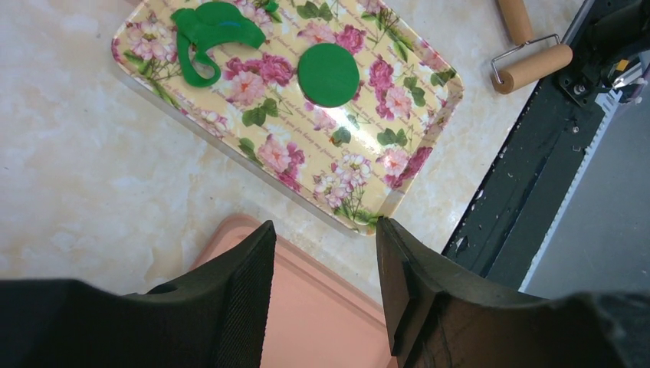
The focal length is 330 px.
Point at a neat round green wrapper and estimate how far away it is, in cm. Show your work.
Position in the image: (328, 70)
Endpoints: (297, 75), (359, 75)
Size in the image = 359 - 297 = 62 px
Physical size ≈ 6.3 cm
Distance = focal length * physical size / size in the image = 330 * 6.3 / 62 = 33.5 cm
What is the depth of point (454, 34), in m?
0.388
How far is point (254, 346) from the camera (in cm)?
9.7
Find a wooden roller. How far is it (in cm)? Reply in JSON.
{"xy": [547, 61], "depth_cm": 39.7}
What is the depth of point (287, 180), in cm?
31.3
